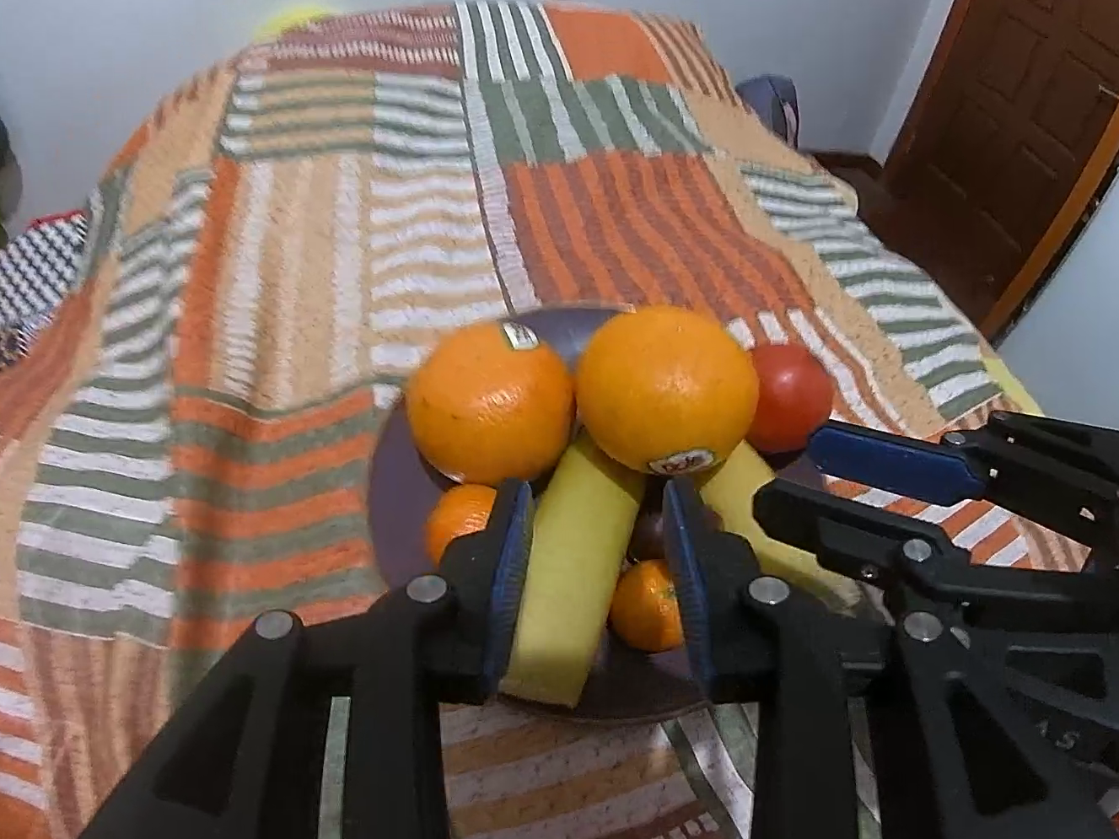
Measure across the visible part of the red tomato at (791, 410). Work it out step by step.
True span ≈ 4.4 cm
Edges: (790, 450), (794, 344)
Span in pixels = √((794 - 790)² + (450 - 344)²) = 106 px
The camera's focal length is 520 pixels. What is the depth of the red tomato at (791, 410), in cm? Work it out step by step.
Distance = focal length × true span / span in pixels = 520 × 4.4 / 106 = 21.6 cm
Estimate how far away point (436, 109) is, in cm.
36.9
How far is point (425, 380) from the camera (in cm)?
18.3
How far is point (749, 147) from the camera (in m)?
0.46
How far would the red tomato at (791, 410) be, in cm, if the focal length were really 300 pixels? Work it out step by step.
Distance = focal length × true span / span in pixels = 300 × 4.4 / 106 = 12.5 cm
